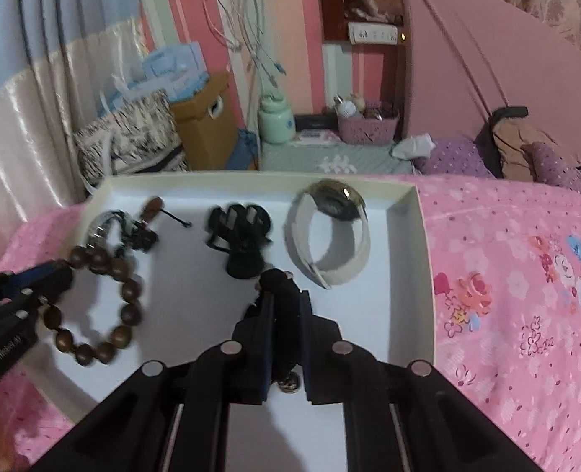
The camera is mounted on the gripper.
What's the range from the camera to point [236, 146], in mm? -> Around 837 mm.
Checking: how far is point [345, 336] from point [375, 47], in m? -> It comes to 0.809 m.
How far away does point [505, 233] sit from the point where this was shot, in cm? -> About 17.7 cm from the camera.
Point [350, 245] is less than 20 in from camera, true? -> Yes
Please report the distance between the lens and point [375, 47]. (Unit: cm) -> It's roughly 60.1 cm from the lens.
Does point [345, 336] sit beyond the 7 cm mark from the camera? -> Yes
